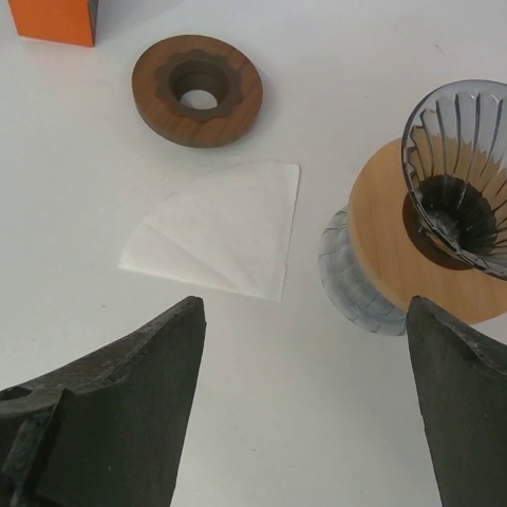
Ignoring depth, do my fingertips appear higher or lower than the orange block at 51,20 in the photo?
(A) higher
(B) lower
B
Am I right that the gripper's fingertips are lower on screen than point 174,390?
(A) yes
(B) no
B
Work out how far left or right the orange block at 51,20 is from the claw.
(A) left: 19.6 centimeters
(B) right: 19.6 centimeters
A
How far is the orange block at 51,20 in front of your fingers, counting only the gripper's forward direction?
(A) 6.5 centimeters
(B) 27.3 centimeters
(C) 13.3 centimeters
B
